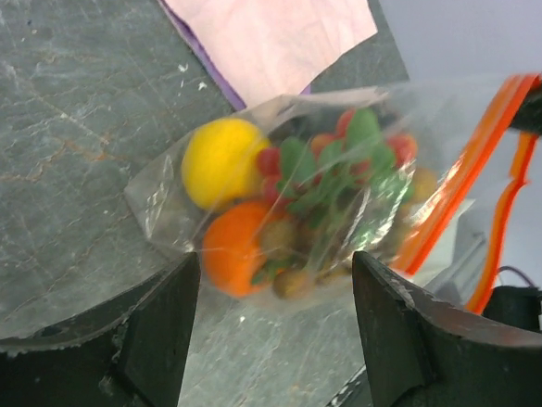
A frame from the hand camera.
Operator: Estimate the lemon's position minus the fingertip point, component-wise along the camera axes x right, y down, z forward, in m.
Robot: (-0.043, -0.051, 0.126)
